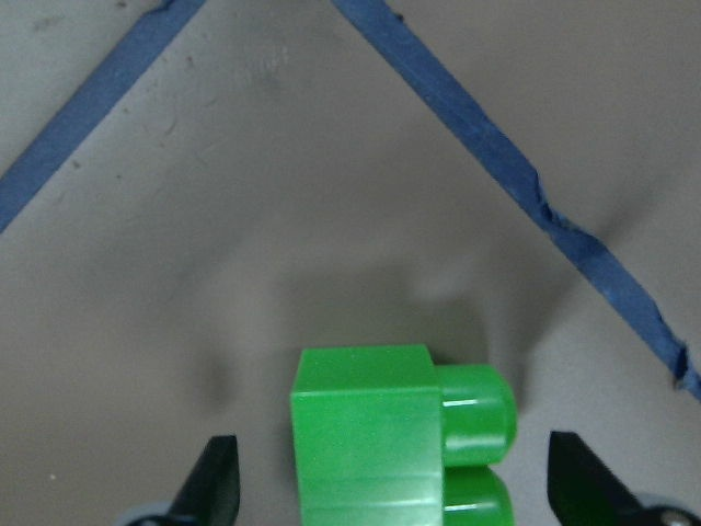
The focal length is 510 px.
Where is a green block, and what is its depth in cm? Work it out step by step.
Position in the image: (383, 419)
Edge pixels: (295, 435), (514, 435)
Size in pixels = 514 - 295 = 219 px
Real size ≈ 5.7 cm
Depth = focal length · real size / size in pixels = 510 · 5.7 / 219 = 13.3 cm
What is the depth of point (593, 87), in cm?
13.9
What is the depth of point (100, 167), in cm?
14.6
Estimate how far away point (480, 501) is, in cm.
13.7
